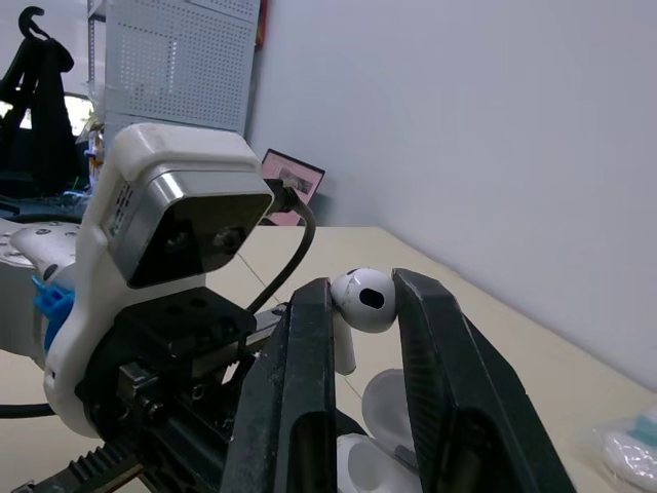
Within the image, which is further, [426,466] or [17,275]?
[17,275]

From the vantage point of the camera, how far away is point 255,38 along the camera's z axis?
4.616 feet

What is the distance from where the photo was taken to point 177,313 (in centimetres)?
13.7

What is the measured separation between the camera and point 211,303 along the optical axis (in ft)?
0.48

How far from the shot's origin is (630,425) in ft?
1.31

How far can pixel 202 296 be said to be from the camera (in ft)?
0.49

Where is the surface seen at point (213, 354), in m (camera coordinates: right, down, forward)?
(-0.038, 0.035, 0.133)

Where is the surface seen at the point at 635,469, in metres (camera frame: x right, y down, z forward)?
(0.270, 0.193, 0.347)

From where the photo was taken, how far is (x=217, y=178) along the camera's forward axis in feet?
0.38

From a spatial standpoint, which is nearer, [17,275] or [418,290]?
[418,290]

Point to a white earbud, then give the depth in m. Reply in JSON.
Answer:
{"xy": [364, 301], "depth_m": 0.096}

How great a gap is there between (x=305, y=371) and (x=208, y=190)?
66 millimetres

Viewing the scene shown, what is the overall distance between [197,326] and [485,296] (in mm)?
652

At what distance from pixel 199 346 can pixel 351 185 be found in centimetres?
90.4

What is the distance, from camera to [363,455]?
3.78 inches

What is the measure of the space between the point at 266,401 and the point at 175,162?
0.07 meters

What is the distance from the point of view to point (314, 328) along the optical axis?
0.07 meters

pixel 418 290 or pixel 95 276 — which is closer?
pixel 418 290
